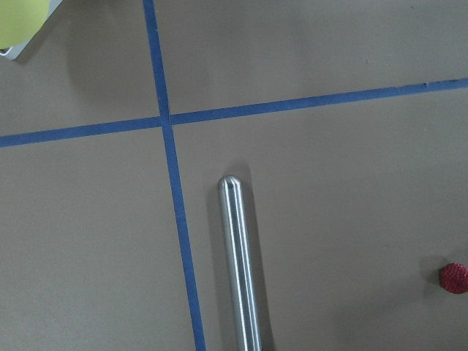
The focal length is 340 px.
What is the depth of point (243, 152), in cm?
33.3
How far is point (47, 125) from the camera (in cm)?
31.4
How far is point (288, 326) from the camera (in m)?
0.350
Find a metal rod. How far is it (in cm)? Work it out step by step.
Location: (236, 237)
Endpoints: (228, 265), (250, 262)
Size in pixels = sqrt((250 - 228)^2 + (265 - 262)^2) = 22 px
Actual size: about 2.2 cm
Depth = focal length * actual size / size in pixels = 340 * 2.2 / 22 = 34.0 cm
